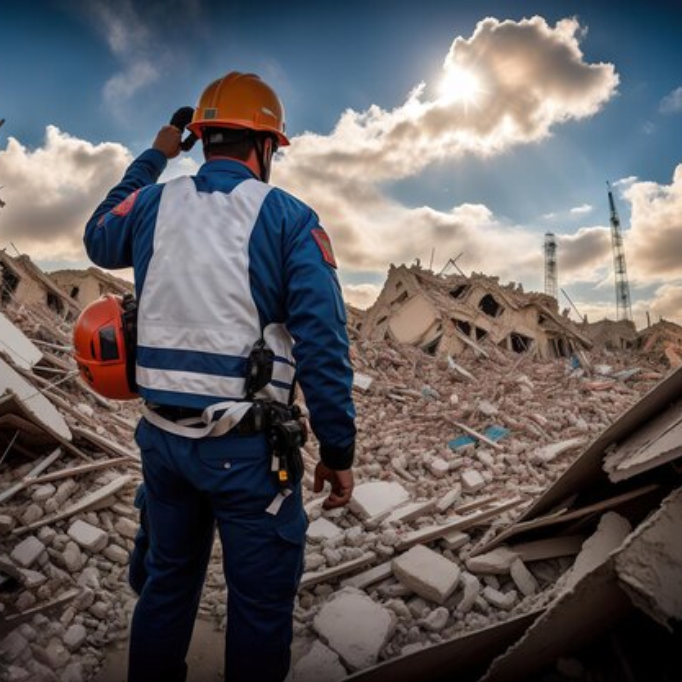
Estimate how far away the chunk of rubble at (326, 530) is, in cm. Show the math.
Edges: (307, 530), (342, 530)
Physical size: about 35.5 cm
Size in the image = 342 - 307 = 35 px
Focal length: about 430 px
Depth = focal length * physical size / size in the image = 430 * 35.5 / 35 = 436.1 cm
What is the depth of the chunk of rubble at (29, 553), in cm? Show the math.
Edges: (38, 539), (16, 564)
Physical size: about 27.0 cm
Size in the image = sqrt((38 - 16)^2 + (564 - 539)^2) = 33 px
Depth = focal length * physical size / size in the image = 430 * 27.0 / 33 = 351.8 cm
